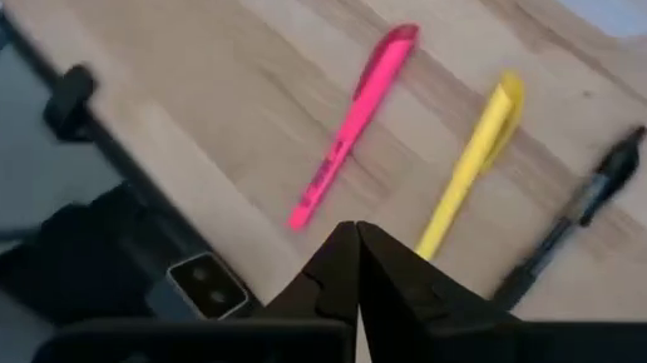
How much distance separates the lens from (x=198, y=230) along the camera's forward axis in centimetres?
26.7

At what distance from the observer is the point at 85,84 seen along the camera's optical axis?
285 mm

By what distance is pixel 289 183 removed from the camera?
24.7 centimetres

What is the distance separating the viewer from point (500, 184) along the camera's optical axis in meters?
0.213

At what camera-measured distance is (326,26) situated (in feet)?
0.772

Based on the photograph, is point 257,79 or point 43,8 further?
point 43,8

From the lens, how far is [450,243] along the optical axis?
0.729 ft

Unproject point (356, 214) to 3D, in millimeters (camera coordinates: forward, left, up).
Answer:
(236, -19, -19)

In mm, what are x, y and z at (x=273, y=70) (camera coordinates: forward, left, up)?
(246, 30, 68)

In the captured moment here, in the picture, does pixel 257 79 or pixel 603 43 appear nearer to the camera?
pixel 603 43

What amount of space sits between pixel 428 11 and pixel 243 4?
0.113 metres

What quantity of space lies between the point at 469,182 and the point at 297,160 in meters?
0.097

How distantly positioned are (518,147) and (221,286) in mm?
179

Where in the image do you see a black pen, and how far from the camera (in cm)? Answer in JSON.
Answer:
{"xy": [571, 222], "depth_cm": 20.3}

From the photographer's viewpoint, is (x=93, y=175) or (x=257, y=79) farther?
(x=93, y=175)

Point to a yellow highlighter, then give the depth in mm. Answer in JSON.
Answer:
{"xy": [473, 158], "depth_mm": 209}

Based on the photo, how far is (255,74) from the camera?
0.820 ft

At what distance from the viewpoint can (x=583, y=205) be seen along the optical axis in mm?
199

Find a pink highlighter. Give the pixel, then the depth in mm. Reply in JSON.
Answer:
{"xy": [351, 128], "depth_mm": 227}

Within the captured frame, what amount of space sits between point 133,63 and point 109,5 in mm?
47
